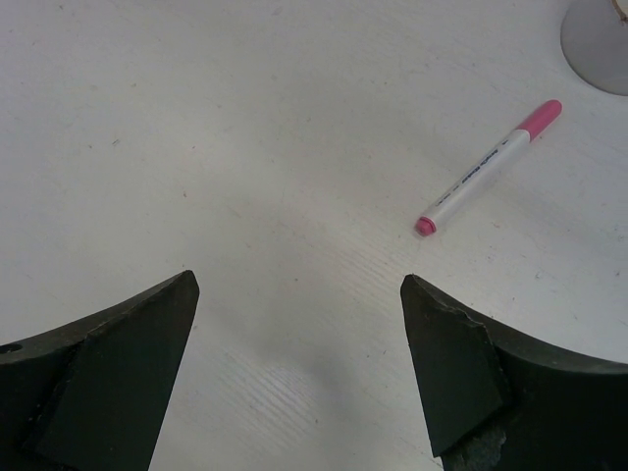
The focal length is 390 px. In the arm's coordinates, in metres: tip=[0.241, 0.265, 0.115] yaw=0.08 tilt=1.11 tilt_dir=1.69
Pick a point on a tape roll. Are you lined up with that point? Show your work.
Tape roll: pixel (600, 44)
Spot straight below the gripper: (317, 300)
Offset right in the picture ≈ 0.175 m
Offset up in the picture ≈ 0.153 m
Picture right, in the arm's axes = (cos(yaw), sin(yaw)) = (cos(0.08), sin(0.08)) = (0.997, 0.080)
Picture up, in the arm's axes = (-sin(yaw), cos(yaw)) = (-0.080, 0.997)
Move = offset right × picture right + offset up × picture up = 0.175 × (0.997, 0.080) + 0.153 × (-0.080, 0.997) = (0.162, 0.167) m
New position = tip + move = (0.241, 0.265) + (0.162, 0.167) = (0.403, 0.432) m
Length of the move = √(0.162² + 0.167²) = 0.233 m
Lined up (within 0.02 m)? 0.233 ≥ 0.02, so no
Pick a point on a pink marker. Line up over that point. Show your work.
Pink marker: pixel (489, 169)
Spot straight below the gripper: (317, 300)
Offset right in the picture ≈ 0.109 m
Offset up in the picture ≈ 0.081 m
Picture right, in the arm's axes = (cos(yaw), sin(yaw)) = (cos(0.08), sin(0.08)) = (0.997, 0.080)
Picture up, in the arm's axes = (-sin(yaw), cos(yaw)) = (-0.080, 0.997)
Move = offset right × picture right + offset up × picture up = 0.109 × (0.997, 0.080) + 0.081 × (-0.080, 0.997) = (0.102, 0.089) m
New position = tip + move = (0.241, 0.265) + (0.102, 0.089) = (0.343, 0.354) m
Length of the move = √(0.102² + 0.089²) = 0.135 m
Already lined up (within 0.02 m)? 0.135 ≥ 0.02, so no
